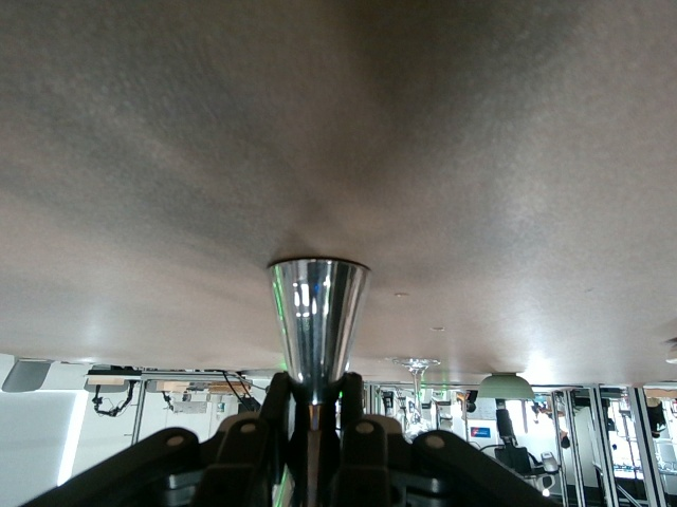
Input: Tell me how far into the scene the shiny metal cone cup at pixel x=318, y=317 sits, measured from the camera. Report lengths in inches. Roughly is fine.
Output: 6 inches.
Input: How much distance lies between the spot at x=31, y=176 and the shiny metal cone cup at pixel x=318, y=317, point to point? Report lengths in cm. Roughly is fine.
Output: 9 centimeters.
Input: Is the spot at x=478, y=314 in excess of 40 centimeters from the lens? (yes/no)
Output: No.
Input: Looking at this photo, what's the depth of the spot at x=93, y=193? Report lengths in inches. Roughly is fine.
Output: 4 inches.
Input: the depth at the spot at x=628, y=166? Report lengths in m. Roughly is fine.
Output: 0.08 meters.
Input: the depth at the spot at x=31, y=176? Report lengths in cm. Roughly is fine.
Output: 9 centimeters.
